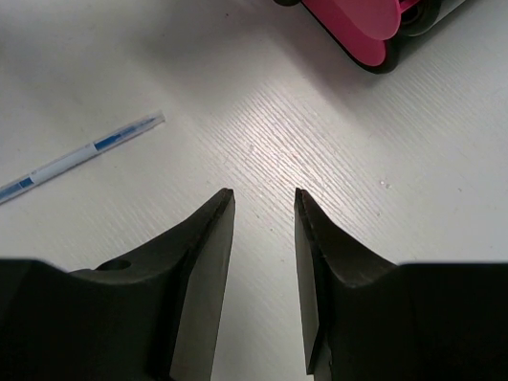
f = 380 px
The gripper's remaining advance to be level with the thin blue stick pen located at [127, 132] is 107 mm.
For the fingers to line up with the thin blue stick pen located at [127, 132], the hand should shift 107 mm left.
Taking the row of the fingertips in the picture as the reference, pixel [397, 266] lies below it.
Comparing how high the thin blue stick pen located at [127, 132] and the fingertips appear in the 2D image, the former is higher.
